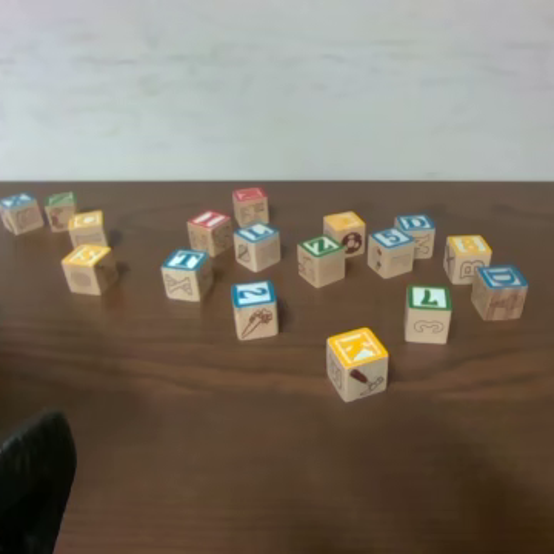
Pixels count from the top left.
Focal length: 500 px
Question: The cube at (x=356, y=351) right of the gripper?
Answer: yes

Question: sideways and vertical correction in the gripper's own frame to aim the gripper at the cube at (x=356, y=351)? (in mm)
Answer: right by 22 millimetres / down by 101 millimetres

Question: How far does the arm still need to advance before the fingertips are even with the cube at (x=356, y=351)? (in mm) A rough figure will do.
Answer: around 191 millimetres

